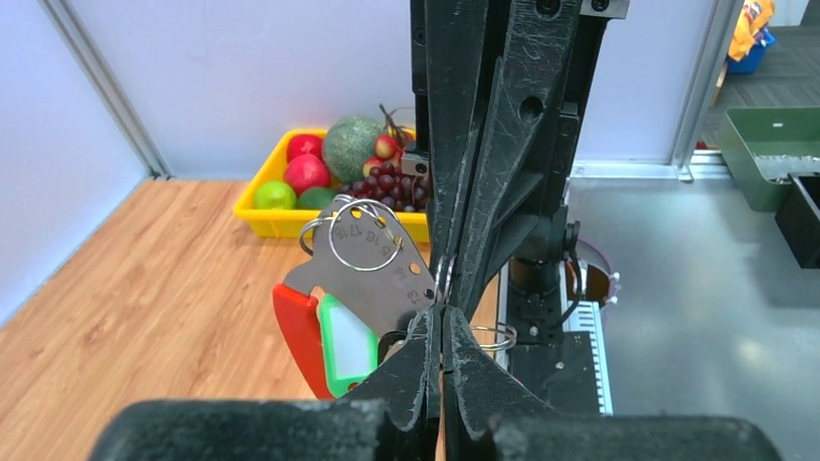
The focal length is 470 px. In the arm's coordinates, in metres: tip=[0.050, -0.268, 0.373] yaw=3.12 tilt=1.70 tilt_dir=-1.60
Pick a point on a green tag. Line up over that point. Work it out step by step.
Green tag: pixel (347, 337)
Going straight down, the gripper lands: below the picture
Offset right in the picture ≈ -0.036 m
Offset up in the picture ≈ 0.007 m
Picture right, in the arm's axes = (cos(yaw), sin(yaw)) = (cos(3.12), sin(3.12)) = (-1.000, 0.022)
Picture up, in the arm's axes = (-sin(yaw), cos(yaw)) = (-0.022, -1.000)
Move = offset right * picture right + offset up * picture up = -0.036 * (-1.000, 0.022) + 0.007 * (-0.022, -1.000) = (0.036, -0.008) m
Goal = tip + move = (0.050, -0.268) + (0.036, -0.008) = (0.086, -0.276) m
Length of the move = sqrt(0.036^2 + (-0.008)^2) = 0.037 m
Lined up before the move (within 0.02 m)? 0.037 >= 0.02, so no
